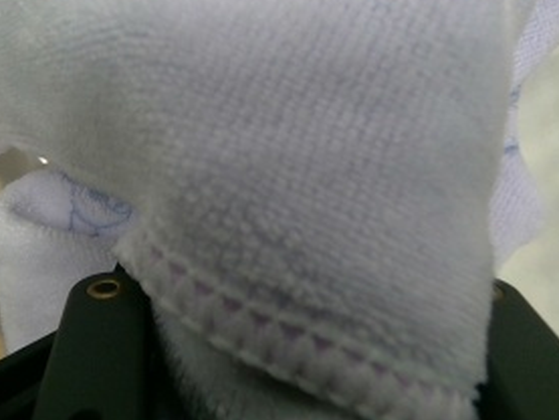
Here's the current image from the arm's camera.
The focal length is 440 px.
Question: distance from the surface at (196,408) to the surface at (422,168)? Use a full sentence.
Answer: The real-world distance between the surface at (196,408) and the surface at (422,168) is approximately 5.0 cm.

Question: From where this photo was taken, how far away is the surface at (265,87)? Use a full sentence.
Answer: The surface at (265,87) sits 6.4 cm from the camera.

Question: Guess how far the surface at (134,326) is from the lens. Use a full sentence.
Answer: Measured from the camera, the surface at (134,326) is 6.9 cm away.

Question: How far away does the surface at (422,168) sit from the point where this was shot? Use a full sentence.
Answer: The camera sees the surface at (422,168) at a depth of 6.5 cm.

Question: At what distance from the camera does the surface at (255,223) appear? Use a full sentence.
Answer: The camera sees the surface at (255,223) at a depth of 6.2 cm.

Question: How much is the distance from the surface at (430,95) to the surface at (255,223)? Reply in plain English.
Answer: Straight-line distance, the surface at (430,95) to the surface at (255,223): 3.1 cm.

